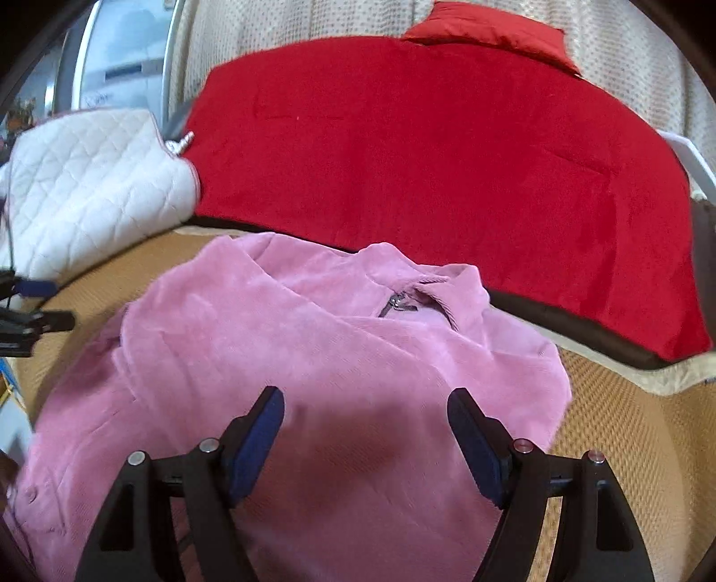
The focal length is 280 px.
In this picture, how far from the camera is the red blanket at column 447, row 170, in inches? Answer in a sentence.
The red blanket at column 447, row 170 is at a depth of 16.0in.
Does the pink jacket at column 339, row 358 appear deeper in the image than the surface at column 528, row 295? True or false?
false
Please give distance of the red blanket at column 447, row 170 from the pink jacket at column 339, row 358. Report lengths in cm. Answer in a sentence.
The real-world distance between the red blanket at column 447, row 170 and the pink jacket at column 339, row 358 is approximately 37.7cm.
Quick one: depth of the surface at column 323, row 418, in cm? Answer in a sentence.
In camera coordinates, the surface at column 323, row 418 has a depth of 16.9cm.
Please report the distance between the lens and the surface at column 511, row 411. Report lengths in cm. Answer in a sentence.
Along the camera's viewing axis, the surface at column 511, row 411 is 16.6cm out.
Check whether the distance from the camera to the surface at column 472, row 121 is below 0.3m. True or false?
false
